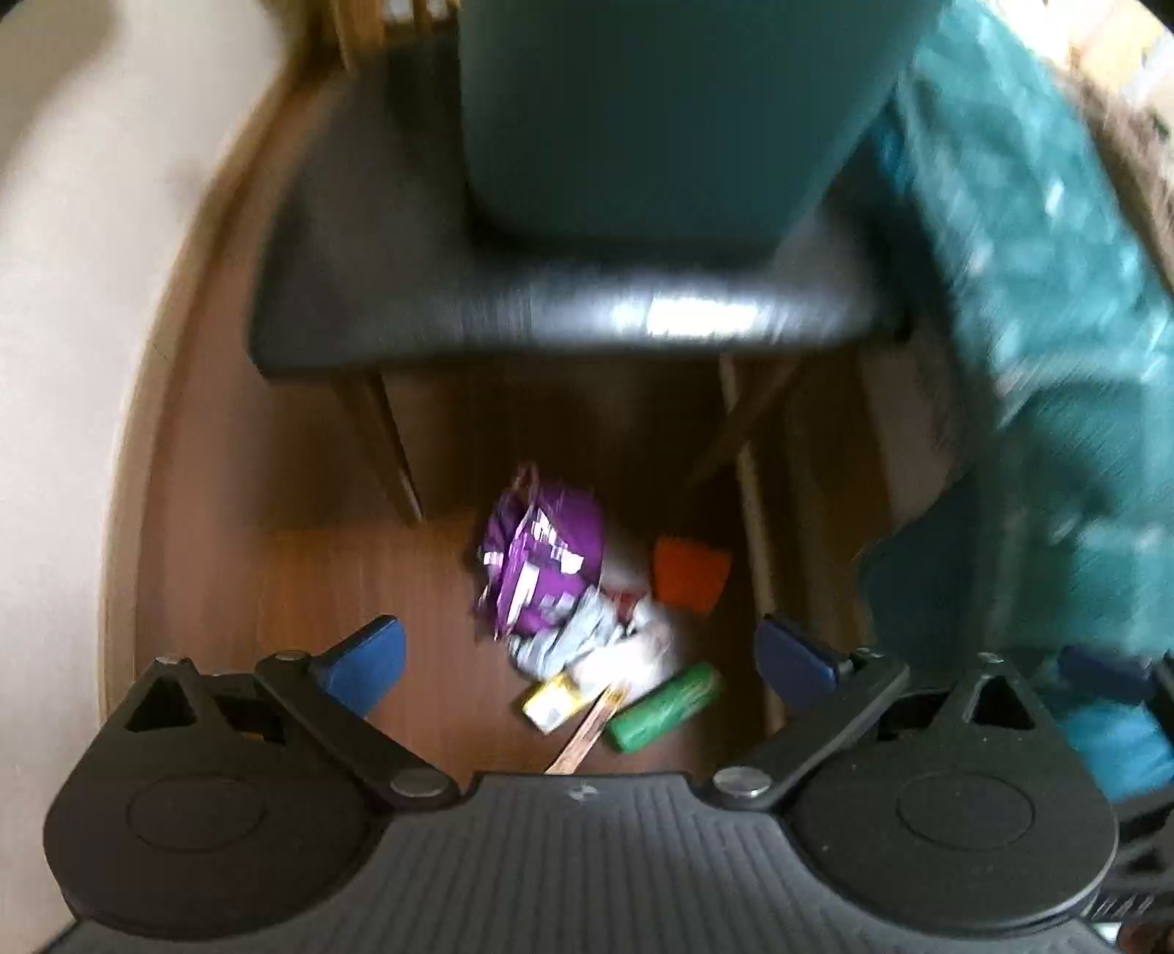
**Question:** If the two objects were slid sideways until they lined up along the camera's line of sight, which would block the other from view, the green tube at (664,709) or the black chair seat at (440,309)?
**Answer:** the black chair seat

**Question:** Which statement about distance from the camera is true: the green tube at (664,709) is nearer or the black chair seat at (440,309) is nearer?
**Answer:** the black chair seat is nearer

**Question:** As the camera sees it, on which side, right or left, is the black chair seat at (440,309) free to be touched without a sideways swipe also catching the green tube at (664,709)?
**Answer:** left

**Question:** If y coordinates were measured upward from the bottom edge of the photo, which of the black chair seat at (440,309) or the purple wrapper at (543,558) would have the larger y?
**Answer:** the black chair seat

